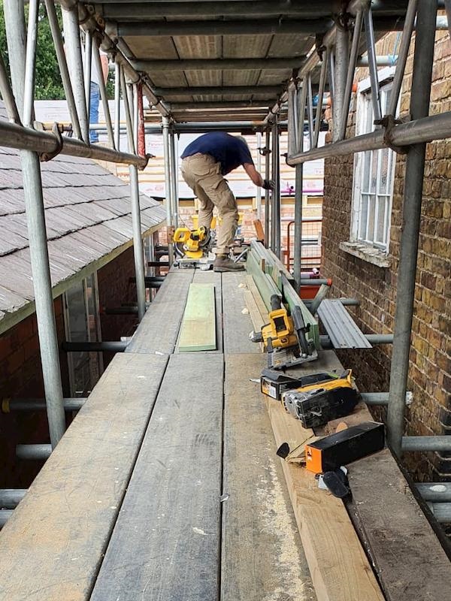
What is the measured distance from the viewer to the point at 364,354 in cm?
635

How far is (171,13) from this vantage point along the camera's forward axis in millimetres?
3240

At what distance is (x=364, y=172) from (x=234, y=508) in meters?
5.38

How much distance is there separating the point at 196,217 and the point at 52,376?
7021 millimetres

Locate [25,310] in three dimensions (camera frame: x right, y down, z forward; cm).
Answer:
(-100, 5, 260)

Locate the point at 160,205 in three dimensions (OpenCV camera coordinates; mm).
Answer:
(-1432, -2095, 11477)

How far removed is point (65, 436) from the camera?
260 cm

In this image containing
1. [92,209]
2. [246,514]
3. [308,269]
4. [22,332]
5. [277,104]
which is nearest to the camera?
[246,514]

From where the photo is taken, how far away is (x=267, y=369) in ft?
10.3

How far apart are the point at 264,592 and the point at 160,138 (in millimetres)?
15002

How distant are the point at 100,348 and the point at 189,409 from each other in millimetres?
1693

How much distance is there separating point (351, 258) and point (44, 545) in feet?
19.0

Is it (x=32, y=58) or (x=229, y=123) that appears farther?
(x=229, y=123)

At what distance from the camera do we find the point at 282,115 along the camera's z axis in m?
8.78

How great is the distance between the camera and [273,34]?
397 centimetres

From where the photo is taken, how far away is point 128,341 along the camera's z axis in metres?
4.24

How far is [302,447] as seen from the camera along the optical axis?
2287 millimetres

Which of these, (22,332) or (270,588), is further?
(22,332)

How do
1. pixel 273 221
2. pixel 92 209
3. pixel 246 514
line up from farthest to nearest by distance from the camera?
pixel 273 221
pixel 92 209
pixel 246 514

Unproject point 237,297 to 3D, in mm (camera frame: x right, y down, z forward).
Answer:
(129, -29, 5770)

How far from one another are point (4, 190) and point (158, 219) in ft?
15.4

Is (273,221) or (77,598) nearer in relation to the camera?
(77,598)

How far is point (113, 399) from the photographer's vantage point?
3.05 meters
